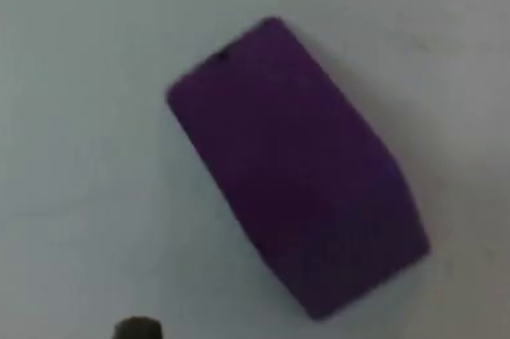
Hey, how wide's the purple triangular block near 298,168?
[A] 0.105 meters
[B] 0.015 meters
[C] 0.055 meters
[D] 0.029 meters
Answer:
[D]
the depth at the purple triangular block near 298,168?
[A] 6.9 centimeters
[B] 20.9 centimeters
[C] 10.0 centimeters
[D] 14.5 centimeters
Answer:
[D]
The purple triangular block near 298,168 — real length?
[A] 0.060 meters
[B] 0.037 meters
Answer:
[A]
